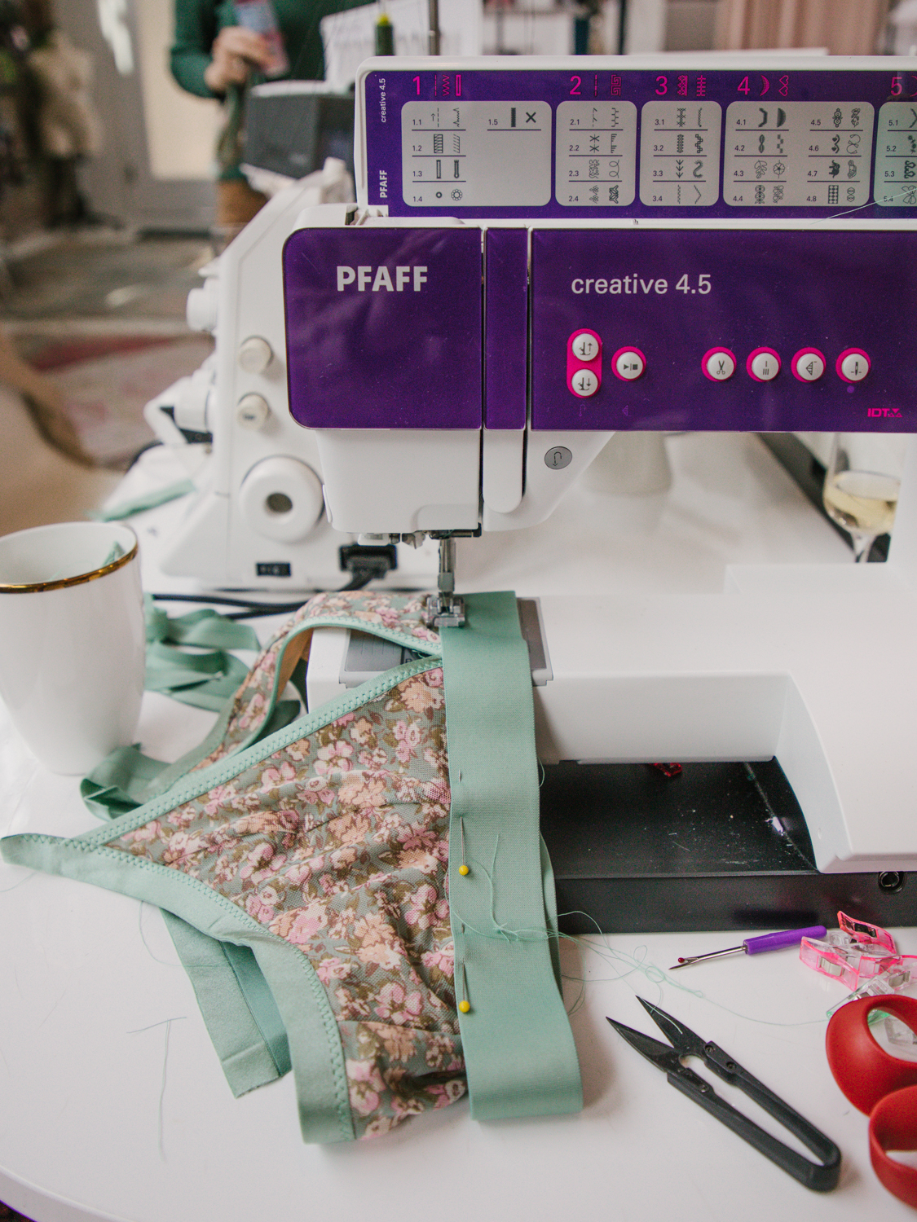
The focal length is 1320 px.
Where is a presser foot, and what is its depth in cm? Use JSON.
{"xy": [445, 591], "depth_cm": 57.0}
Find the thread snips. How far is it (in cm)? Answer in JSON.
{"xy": [724, 1109], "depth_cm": 44.8}
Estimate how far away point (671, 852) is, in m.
0.523
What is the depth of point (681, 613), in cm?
57.6
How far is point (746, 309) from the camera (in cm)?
50.0
